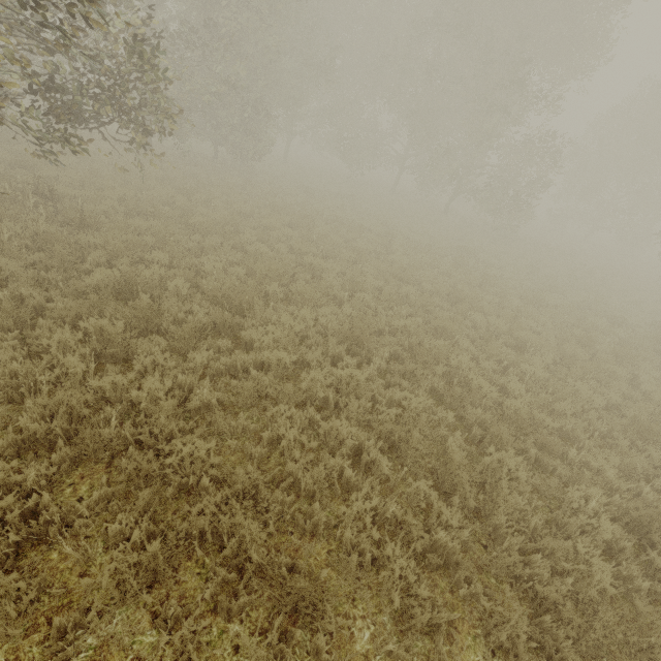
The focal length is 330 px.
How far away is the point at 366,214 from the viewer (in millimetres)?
18469

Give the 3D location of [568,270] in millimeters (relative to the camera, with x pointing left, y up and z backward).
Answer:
(-13270, 3368, -18422)

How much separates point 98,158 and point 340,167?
2752 cm

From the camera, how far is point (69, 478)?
12.3 ft

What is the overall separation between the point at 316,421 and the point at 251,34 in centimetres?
1787

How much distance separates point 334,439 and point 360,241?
9.91 meters

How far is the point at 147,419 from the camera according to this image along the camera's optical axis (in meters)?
4.30

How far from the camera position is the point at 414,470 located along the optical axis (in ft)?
15.7

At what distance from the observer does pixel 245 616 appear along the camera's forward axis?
2967 millimetres

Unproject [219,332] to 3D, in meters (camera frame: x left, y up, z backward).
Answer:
(2.26, -0.03, -6.73)

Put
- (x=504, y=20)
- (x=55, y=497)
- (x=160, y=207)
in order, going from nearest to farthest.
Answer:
(x=55, y=497) < (x=160, y=207) < (x=504, y=20)

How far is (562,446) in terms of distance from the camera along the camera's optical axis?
5.73 metres

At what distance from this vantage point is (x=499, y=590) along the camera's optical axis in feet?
12.5

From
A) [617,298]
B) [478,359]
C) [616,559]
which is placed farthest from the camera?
[617,298]

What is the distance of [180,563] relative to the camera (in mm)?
3318

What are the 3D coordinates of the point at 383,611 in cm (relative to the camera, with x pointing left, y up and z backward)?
(-51, -272, -319)

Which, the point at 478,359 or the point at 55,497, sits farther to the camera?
the point at 478,359

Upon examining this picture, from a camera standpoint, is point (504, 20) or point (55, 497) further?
point (504, 20)

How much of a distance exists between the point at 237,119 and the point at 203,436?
19.5 metres

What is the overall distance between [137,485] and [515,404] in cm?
594

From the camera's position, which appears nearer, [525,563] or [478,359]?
[525,563]

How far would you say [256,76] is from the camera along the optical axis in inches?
687

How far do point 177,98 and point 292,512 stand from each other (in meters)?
19.8
